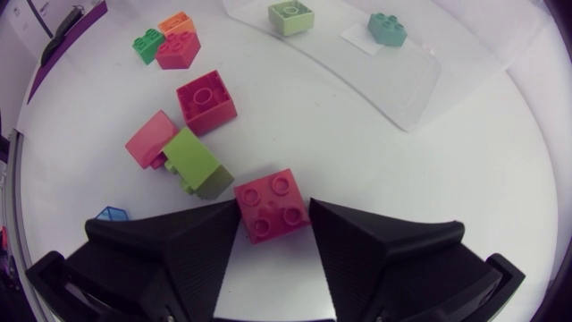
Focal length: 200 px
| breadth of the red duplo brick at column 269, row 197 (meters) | 0.035 |
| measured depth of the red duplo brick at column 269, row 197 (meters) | 0.112 |
